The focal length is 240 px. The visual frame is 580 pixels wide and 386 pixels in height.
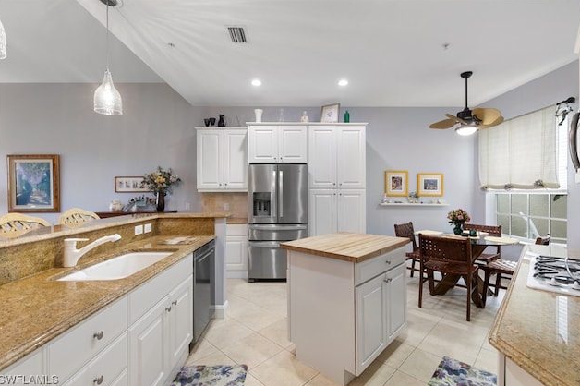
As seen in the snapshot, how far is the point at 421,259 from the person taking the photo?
113 inches

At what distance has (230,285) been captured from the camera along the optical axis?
3.60 meters

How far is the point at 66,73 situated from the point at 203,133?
8.47 feet

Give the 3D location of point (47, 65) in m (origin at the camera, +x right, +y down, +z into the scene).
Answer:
(-3.86, -2.04, 3.87)

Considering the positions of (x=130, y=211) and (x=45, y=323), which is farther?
(x=130, y=211)

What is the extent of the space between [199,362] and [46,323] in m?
1.47

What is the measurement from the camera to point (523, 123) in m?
3.47

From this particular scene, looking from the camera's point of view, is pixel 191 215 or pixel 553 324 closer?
pixel 553 324

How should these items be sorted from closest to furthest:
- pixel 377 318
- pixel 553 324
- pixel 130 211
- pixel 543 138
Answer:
pixel 553 324 → pixel 377 318 → pixel 543 138 → pixel 130 211

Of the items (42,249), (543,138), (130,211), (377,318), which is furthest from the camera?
(130,211)

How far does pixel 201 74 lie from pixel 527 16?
343cm

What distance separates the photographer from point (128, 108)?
4.46m

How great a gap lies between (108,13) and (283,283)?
3.61 meters

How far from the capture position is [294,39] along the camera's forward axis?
2467 mm

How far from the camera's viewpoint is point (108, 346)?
1.07 meters

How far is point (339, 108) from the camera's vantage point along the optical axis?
4.26 metres

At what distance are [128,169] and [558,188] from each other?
6.57 meters

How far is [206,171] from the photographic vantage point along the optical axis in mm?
4107

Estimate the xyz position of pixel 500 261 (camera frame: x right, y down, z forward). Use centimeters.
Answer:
(262, 86, 302)

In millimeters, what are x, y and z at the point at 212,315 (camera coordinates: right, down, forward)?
(-832, 1322, 2614)

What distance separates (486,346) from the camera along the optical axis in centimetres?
210

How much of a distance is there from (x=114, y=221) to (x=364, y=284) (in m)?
2.13

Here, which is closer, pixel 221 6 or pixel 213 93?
pixel 221 6
